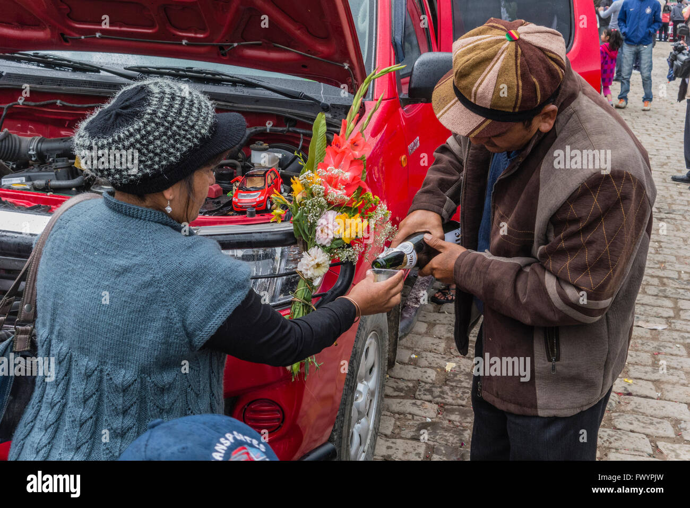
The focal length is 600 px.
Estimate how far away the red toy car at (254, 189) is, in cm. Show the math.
Edges: (231, 181), (282, 181)
Actual size ≈ 22.5 cm
Apparent size = 282 − 231 = 51 px
Distance = focal length × actual size ÷ apparent size = 600 × 22.5 ÷ 51 = 264.7 cm
